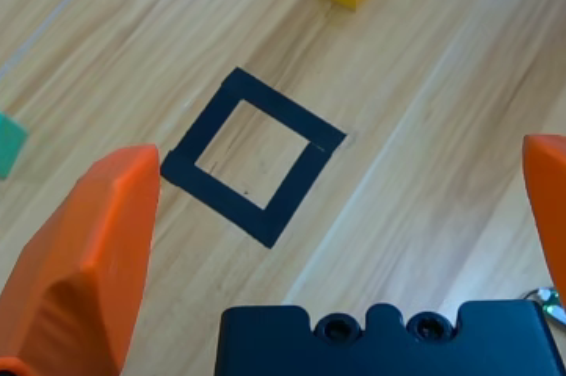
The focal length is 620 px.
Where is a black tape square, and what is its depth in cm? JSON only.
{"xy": [265, 224], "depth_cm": 44.1}
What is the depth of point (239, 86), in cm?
47.7
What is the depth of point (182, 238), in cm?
43.9
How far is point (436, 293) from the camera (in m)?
0.422
